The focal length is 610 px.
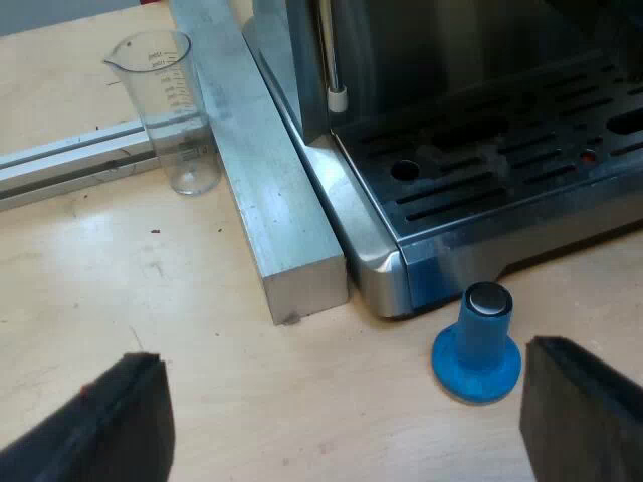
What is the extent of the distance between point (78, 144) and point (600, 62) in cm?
40.2

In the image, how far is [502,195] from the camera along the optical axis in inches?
14.69

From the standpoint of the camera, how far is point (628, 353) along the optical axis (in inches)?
14.22

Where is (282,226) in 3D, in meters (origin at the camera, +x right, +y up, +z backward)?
(-0.029, 0.019, -0.378)

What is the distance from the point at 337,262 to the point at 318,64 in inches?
5.03

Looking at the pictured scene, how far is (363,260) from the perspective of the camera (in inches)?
14.01

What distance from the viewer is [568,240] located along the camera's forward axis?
0.38m

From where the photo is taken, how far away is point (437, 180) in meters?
0.39

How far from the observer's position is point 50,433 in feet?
0.29

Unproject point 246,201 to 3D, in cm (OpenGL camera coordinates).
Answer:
(-5.4, 3.6, -39.5)

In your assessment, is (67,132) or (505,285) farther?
(67,132)

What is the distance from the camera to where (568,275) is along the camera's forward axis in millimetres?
400

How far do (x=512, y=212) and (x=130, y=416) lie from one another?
1.002 feet

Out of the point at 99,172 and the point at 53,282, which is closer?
the point at 53,282

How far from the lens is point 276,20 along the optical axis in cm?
40.1

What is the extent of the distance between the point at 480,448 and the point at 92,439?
28.1cm

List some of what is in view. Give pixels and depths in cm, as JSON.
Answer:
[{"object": "thin steam pipe", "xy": [331, 49], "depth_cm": 37.1}, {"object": "coffee machine", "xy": [378, 251], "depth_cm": 35.5}, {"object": "slotted tray", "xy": [513, 166], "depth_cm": 38.9}, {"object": "pale wooden tabletop", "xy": [152, 290], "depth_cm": 42.0}]

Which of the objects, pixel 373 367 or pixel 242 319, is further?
pixel 242 319
